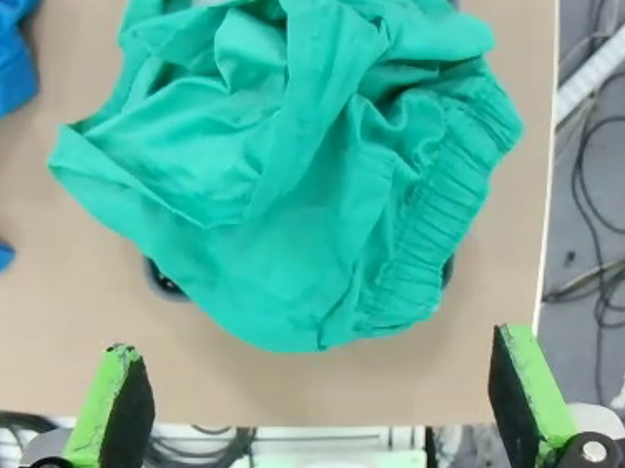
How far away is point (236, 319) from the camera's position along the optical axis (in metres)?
0.377

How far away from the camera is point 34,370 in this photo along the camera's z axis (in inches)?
23.21

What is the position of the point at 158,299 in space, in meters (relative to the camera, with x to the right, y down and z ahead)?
(-0.147, 0.063, 0.566)

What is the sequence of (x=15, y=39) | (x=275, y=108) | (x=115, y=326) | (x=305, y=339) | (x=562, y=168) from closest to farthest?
(x=275, y=108), (x=305, y=339), (x=15, y=39), (x=115, y=326), (x=562, y=168)

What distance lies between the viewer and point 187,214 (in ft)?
1.030

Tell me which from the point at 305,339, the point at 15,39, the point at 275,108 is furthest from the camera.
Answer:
the point at 15,39

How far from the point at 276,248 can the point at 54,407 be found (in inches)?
16.21

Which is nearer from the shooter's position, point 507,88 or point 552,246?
point 507,88

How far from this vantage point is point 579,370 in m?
1.560

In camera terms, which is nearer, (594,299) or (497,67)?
(497,67)

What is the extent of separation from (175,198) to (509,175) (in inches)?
12.84

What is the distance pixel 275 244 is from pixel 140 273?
266 mm

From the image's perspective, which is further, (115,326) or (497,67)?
(115,326)

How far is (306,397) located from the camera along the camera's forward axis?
591mm

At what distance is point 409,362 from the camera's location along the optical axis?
0.579 metres

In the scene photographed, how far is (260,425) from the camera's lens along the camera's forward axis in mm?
599

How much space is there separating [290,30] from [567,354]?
1545 mm

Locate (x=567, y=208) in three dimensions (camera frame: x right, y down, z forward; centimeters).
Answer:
(65.5, -6.4, 146.6)

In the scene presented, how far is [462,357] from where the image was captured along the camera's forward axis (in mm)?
577

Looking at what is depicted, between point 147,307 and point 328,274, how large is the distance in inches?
11.32

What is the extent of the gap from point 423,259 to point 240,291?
0.359ft

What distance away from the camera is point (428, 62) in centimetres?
33.6

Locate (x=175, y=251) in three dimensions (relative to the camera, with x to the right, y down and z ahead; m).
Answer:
(-0.081, 0.011, 0.354)
